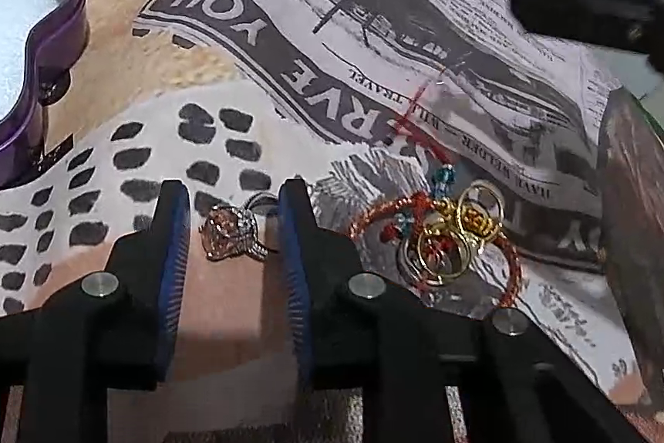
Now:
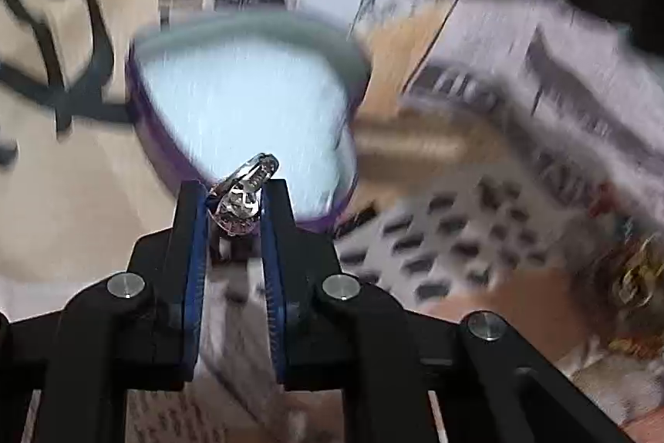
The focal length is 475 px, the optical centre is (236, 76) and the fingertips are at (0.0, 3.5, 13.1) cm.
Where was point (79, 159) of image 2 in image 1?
out of view
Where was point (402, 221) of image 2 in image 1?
[84, 153]
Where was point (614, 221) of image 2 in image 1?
[429, 161]
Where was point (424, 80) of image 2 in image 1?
out of view
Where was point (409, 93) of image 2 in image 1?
[144, 14]
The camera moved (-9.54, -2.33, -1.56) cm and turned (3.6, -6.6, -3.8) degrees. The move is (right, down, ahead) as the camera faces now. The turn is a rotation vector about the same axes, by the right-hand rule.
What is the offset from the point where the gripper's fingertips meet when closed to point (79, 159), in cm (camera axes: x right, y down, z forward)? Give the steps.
In image 1: out of view, so can't triangulate
Estimated depth ≈ 18.2 cm
Right of the camera ≈ -6.3 cm
Down from the camera ≈ 3.4 cm
Offset = (right, down, depth) - fingertips = (-6.3, 3.4, 18.2) - (0.0, 3.5, 13.1) = (-6.3, -0.1, 5.1) cm
Between the fingers? no
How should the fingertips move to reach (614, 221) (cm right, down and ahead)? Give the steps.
In image 1: (429, 161)
Lens distortion: too large to triangulate
Estimated depth ≈ 16.4 cm
Right of the camera ≈ 17.9 cm
Down from the camera ≈ 6.9 cm
Offset = (right, down, depth) - fingertips = (17.9, 6.9, 16.4) - (0.0, 3.5, 13.1) = (17.9, 3.4, 3.3) cm
Between the fingers? no
